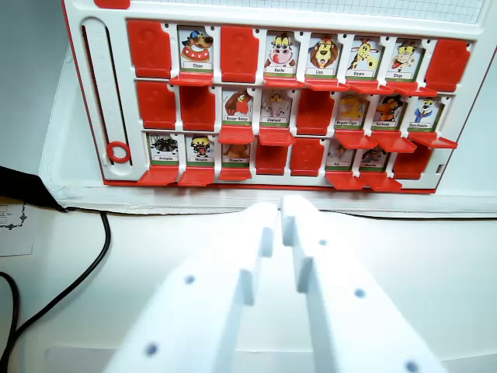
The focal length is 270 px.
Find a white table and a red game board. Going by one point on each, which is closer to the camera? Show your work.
White table: at (434, 257), depth ~ 26.1 cm
Red game board: at (272, 101), depth ~ 22.3 cm
Comparison: 22.3 < 26.1
Closer to the camera: red game board
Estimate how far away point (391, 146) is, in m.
0.218
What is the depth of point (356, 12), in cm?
19.3
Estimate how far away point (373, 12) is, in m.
0.193
